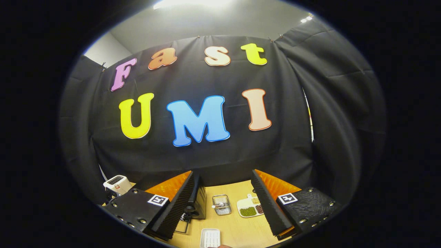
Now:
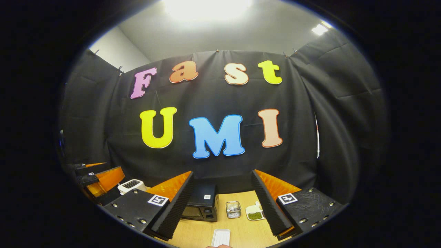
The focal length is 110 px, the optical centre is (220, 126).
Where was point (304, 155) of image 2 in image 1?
[297, 138]
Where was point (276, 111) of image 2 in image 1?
[262, 91]
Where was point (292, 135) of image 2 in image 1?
[282, 117]
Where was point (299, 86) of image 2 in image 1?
[286, 67]
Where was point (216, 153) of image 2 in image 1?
[198, 140]
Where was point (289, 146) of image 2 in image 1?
[280, 128]
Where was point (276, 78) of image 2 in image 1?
[261, 59]
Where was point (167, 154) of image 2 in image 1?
[147, 145]
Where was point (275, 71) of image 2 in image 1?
[260, 52]
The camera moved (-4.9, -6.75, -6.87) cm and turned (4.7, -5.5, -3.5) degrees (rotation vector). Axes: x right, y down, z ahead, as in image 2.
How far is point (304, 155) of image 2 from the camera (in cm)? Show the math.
In image 1: (297, 138)
Lens distortion: too large to triangulate
Estimated depth ≈ 66.8 cm
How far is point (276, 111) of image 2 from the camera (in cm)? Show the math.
In image 1: (262, 91)
Lens distortion: too large to triangulate
Estimated depth ≈ 75.2 cm
